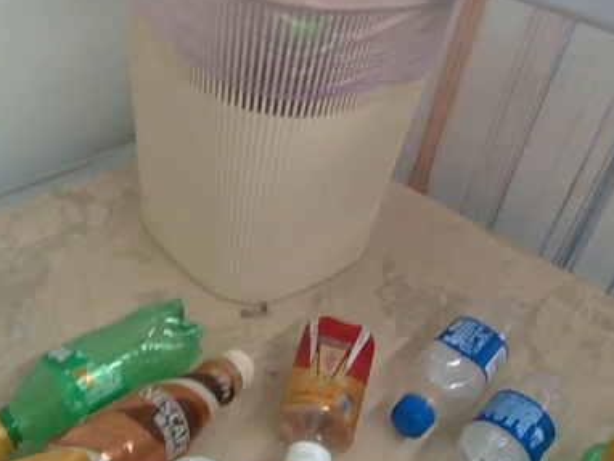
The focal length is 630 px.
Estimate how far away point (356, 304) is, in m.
0.610
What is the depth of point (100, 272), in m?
0.577
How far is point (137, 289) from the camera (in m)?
0.569
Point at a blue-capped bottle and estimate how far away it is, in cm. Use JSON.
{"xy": [457, 367], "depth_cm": 49.9}
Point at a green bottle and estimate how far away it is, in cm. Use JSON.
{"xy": [153, 344], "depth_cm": 45.2}
